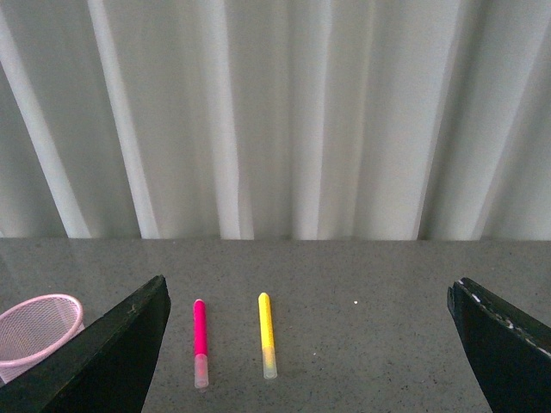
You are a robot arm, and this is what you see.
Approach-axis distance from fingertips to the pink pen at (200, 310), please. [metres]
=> 0.269
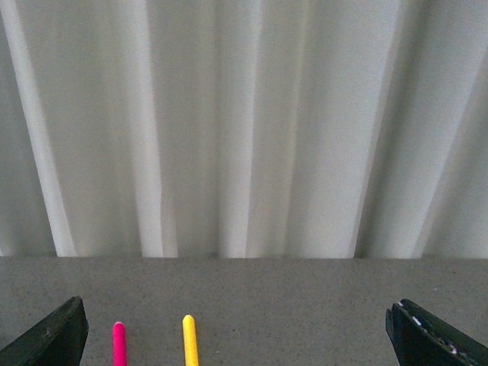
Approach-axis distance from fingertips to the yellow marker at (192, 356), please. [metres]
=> 0.232
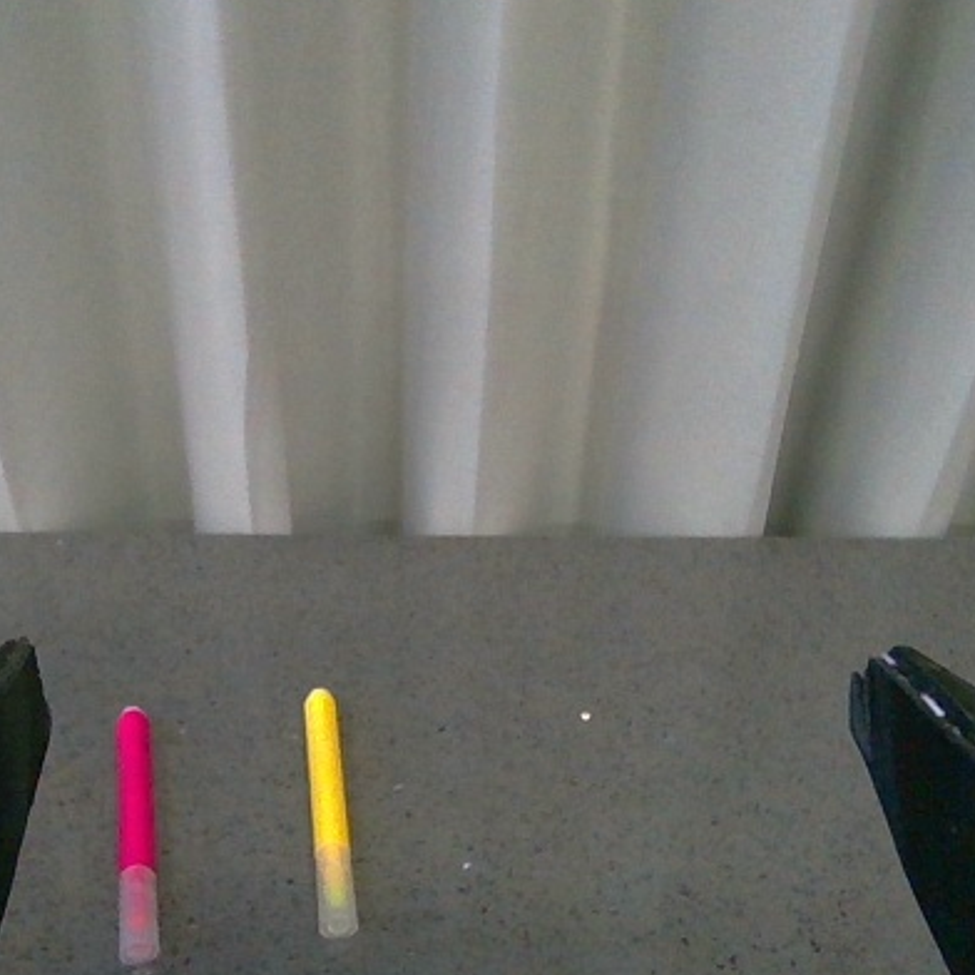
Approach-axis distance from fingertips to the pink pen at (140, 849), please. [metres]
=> 0.207
